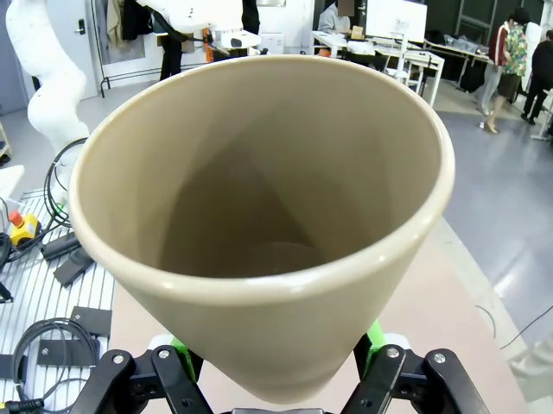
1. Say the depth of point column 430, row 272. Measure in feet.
about 1.7 ft
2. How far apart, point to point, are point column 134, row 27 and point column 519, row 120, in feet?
about 18.2 ft
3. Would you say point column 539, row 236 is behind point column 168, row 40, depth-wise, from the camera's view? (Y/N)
N
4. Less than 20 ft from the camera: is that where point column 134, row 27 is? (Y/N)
Y
